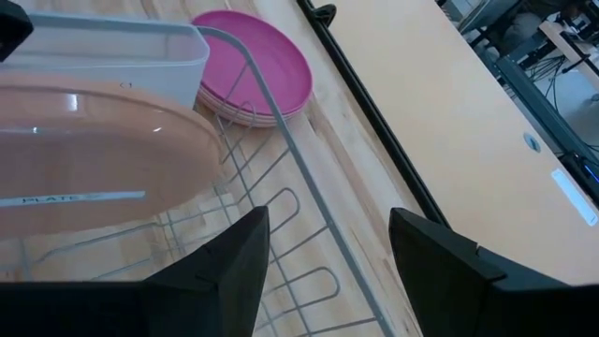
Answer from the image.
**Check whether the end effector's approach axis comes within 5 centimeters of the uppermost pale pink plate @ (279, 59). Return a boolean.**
false

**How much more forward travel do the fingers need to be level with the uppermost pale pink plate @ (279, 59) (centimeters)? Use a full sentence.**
In the gripper's forward direction, the gap from the tips to the uppermost pale pink plate @ (279, 59) measures 42.5 centimeters.

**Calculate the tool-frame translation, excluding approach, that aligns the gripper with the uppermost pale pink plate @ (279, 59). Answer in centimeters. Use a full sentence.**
The sideways and vertical offset from the gripper's axis to the uppermost pale pink plate @ (279, 59) is 5.2 centimeters left and 5.3 centimeters up.

